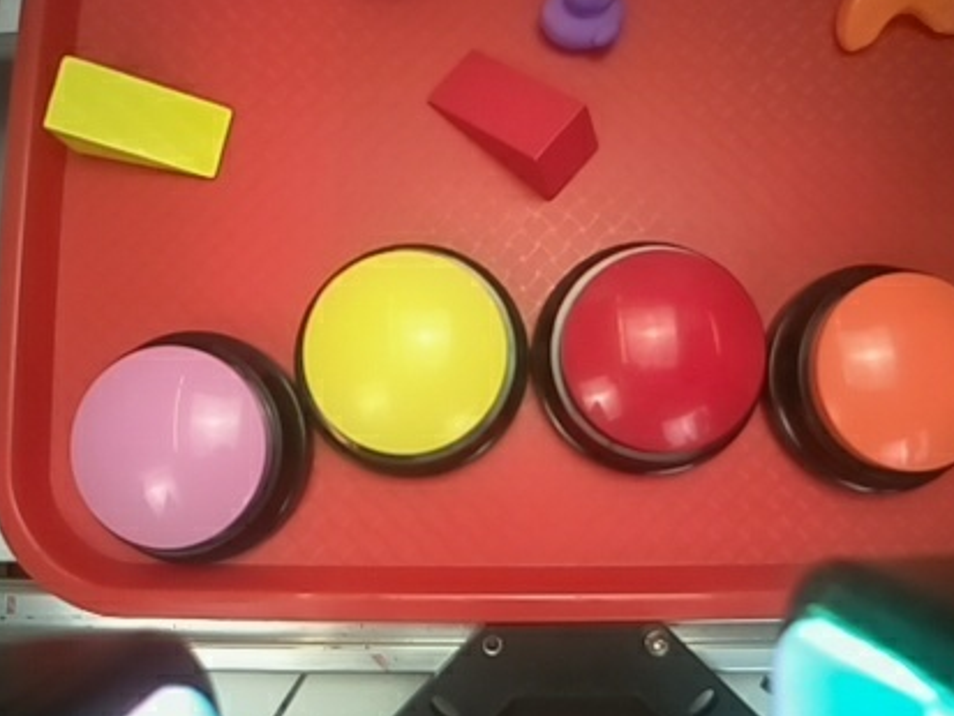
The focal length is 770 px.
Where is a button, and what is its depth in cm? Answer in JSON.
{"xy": [410, 354], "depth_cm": 25.8}
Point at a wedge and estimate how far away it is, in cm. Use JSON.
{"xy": [137, 116], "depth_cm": 28.5}
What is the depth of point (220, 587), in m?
0.28
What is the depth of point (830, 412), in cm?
26.1
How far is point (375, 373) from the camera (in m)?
0.26
